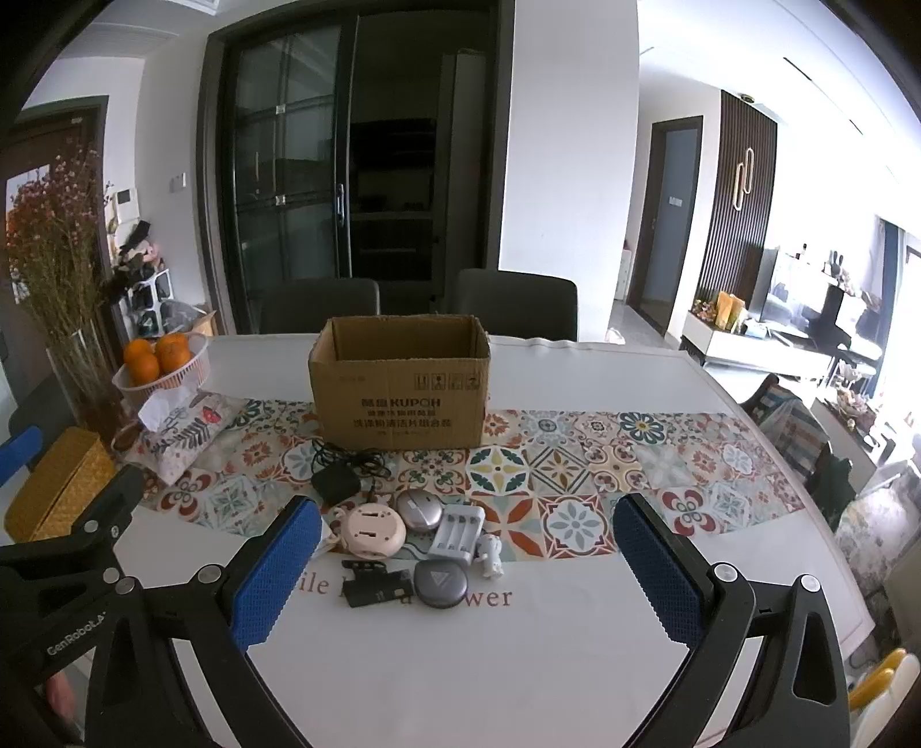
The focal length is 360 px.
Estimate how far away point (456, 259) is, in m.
1.737
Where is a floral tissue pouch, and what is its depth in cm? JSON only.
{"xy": [167, 450], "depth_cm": 38.6}
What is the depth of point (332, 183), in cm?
139.4
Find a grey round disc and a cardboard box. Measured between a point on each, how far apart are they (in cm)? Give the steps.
Grey round disc: pixel (439, 580), depth ≈ 31.8 cm
Cardboard box: pixel (395, 382), depth ≈ 43.1 cm
Gap in the image plane ≈ 20.8 cm
Depth gap = 43.1 - 31.8 = 11.3 cm
Total distance = √(gap in the image plane² + depth gap²) = √(20.8² + 11.3²) = 23.7 cm
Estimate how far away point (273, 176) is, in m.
1.345
